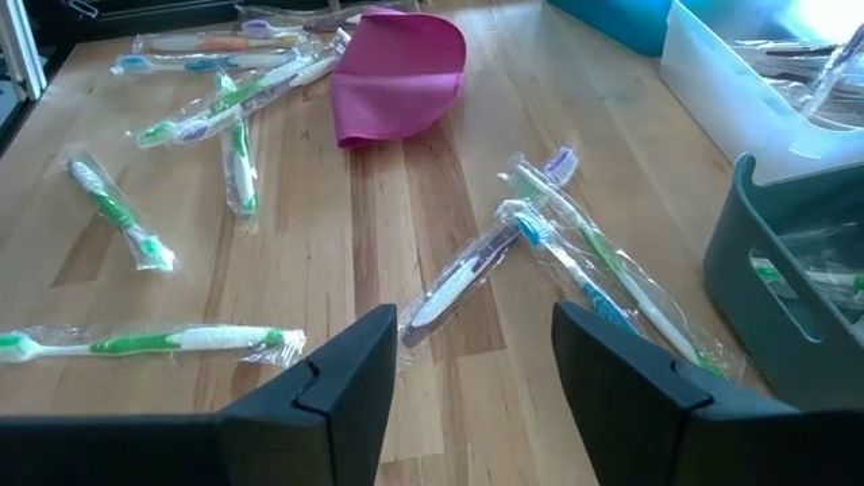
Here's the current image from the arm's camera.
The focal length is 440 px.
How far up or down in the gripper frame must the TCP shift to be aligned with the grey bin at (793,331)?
52 mm down

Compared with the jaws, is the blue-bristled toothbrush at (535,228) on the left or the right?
right

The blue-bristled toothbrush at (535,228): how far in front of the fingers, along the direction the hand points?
around 171 mm

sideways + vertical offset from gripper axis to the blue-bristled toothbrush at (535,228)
50 mm to the right, then 35 mm down

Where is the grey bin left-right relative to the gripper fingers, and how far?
149 mm to the right

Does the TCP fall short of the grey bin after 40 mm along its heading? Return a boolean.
true

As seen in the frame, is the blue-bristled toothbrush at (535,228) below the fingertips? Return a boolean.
false

